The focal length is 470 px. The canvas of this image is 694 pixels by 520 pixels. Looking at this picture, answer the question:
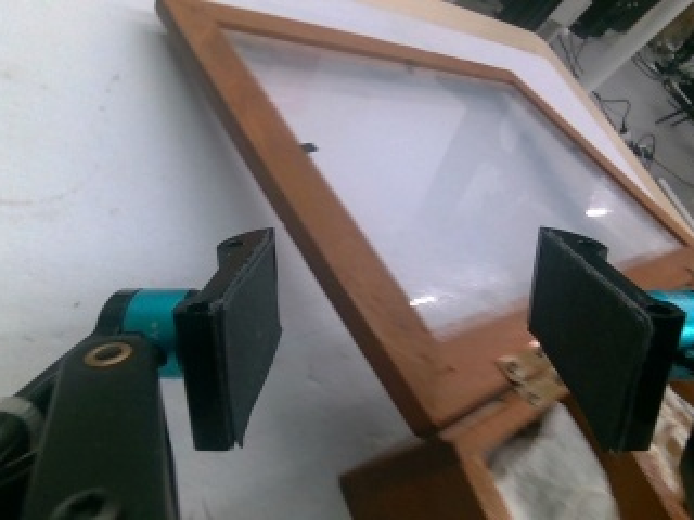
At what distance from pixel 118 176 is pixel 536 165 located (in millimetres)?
236

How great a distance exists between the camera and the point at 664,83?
371.2cm

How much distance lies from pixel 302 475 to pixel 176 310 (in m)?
0.079

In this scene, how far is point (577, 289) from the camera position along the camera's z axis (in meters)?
0.083

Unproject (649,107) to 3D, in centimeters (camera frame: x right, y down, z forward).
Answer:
(205.9, -104.1, 309.8)

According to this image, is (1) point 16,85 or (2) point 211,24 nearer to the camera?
(1) point 16,85

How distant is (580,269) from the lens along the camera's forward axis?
0.269ft

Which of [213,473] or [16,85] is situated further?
[16,85]

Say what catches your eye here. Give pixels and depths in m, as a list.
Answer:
- brass hinge [528,375]: 0.126 m

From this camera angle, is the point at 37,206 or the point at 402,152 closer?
the point at 37,206

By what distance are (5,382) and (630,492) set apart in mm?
164

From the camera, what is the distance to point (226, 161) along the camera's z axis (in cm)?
18.0

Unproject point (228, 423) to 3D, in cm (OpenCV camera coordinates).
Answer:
(-1.9, 2.7, 7.7)

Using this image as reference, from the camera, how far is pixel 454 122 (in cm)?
27.4

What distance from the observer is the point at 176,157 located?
0.557ft

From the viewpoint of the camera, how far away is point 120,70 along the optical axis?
17.8cm

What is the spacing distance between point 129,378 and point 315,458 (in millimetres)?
85

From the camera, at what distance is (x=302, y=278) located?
16.9 cm
